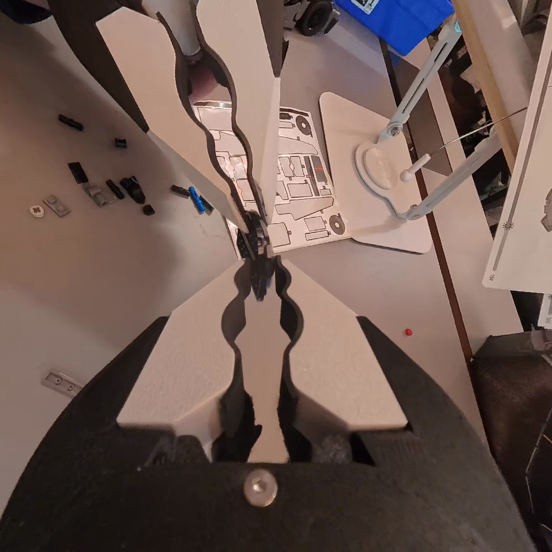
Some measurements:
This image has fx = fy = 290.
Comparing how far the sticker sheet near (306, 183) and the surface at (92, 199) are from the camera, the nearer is the surface at (92, 199).
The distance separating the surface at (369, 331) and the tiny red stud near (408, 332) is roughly 27.9 centimetres.
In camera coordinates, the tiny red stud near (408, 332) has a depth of 33.5 centimetres.
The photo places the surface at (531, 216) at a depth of 20.9 centimetres.
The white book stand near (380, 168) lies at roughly 39.9 centimetres from the camera.
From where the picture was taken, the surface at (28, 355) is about 16.5 centimetres away.
